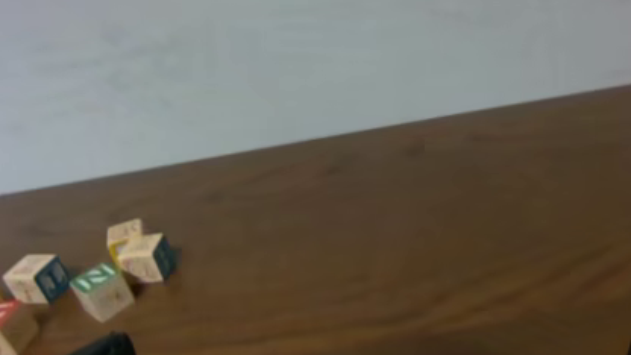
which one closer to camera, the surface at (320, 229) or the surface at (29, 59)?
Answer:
Of the surface at (320, 229) and the surface at (29, 59), the camera is closer to the surface at (320, 229).
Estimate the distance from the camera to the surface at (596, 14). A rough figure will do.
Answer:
The surface at (596, 14) appears at a camera distance of 22in.
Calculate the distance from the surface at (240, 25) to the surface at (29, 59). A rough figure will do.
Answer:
Measured point to point, the surface at (240, 25) and the surface at (29, 59) are 9in apart.
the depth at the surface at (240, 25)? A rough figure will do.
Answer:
In this image, the depth of the surface at (240, 25) is roughly 22in.
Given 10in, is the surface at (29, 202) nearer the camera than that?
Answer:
Nope
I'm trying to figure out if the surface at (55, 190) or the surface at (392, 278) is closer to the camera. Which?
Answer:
Comparing the surface at (55, 190) with the surface at (392, 278), the nearer to the camera is the surface at (392, 278).
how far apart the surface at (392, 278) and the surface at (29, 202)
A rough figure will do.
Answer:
The distance separating the surface at (392, 278) and the surface at (29, 202) is roughly 19in.
